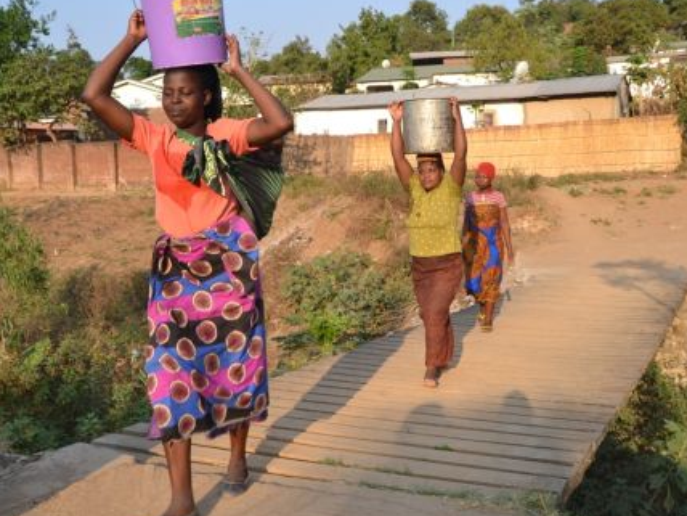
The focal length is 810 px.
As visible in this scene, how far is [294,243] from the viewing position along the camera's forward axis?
1631cm

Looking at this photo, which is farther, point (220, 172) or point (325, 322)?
point (325, 322)

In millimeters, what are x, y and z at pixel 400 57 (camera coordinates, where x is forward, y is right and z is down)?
(46220, 3264, -11490)

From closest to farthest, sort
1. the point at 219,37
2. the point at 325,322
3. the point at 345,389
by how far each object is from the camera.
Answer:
the point at 219,37 < the point at 345,389 < the point at 325,322

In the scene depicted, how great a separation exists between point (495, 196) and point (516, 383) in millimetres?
2244

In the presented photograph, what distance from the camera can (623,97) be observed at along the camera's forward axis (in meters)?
25.2

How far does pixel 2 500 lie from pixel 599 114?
911 inches

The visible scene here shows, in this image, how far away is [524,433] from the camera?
4278 millimetres

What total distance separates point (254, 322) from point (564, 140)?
17987 millimetres

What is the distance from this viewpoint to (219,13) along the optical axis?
297cm

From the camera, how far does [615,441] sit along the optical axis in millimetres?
6302

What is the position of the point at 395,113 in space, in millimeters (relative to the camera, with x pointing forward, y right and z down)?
(5157, 333, -922)

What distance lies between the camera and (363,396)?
16.7 ft

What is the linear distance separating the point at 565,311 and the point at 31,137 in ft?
81.5

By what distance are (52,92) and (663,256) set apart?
2207 cm

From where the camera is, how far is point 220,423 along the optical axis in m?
3.21

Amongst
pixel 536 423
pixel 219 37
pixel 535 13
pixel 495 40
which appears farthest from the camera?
pixel 535 13

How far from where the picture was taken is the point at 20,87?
26.7 metres

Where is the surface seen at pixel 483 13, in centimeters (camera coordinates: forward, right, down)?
(5892, 1028, -1785)

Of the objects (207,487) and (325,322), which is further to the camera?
(325,322)

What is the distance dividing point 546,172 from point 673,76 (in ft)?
12.8

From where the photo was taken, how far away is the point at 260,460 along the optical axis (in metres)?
3.88

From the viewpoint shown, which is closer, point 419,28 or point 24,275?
point 24,275
